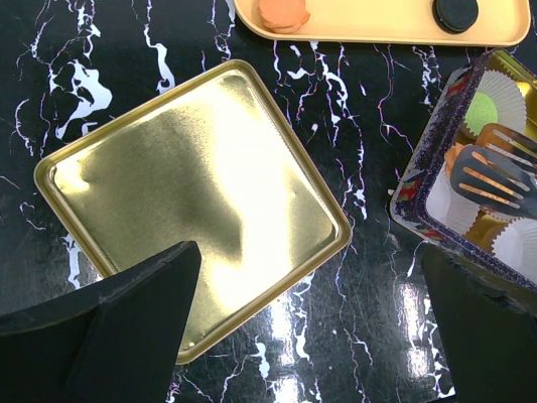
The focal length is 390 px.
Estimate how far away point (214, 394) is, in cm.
30.1
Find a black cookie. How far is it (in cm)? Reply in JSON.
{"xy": [454, 8], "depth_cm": 37.5}
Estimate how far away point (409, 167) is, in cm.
35.7
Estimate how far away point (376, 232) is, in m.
0.35
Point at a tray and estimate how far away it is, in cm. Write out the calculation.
Position in the image: (207, 164)
Edge pixels: (101, 271), (294, 135)
Size in the image = sqrt((294 - 101)^2 + (271 - 135)^2) = 236 px
True size ≈ 17.8 cm
Distance from the camera = focal length * true size / size in the image = 390 * 17.8 / 236 = 29.4 cm
